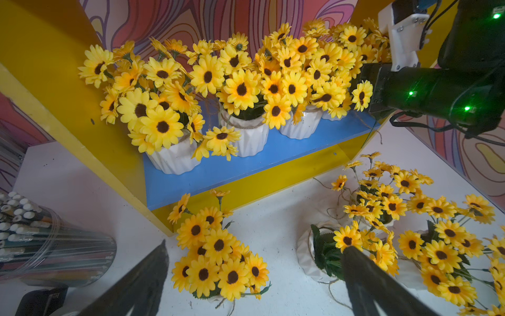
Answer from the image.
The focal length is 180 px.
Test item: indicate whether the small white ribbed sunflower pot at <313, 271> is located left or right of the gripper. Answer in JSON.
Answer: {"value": "right"}
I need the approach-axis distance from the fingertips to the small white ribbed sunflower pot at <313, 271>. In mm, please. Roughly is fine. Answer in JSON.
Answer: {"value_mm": 135}
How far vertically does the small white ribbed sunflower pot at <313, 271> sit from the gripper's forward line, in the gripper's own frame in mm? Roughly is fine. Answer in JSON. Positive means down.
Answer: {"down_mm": 233}
